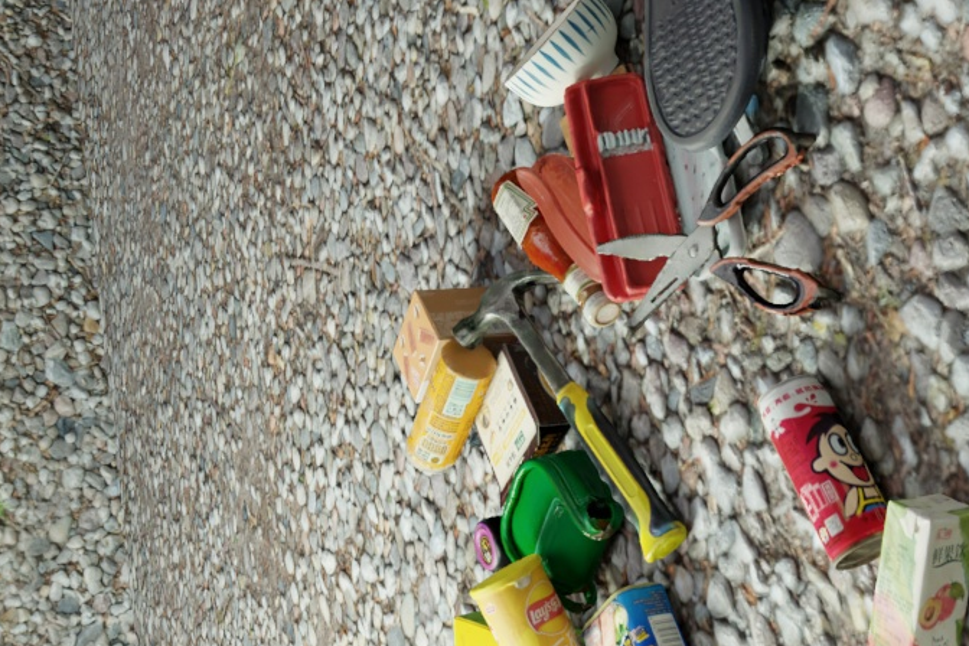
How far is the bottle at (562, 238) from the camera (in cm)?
124.4
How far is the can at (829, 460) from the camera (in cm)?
94.9
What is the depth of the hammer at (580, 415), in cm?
121.9
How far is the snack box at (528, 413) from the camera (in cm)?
132.3
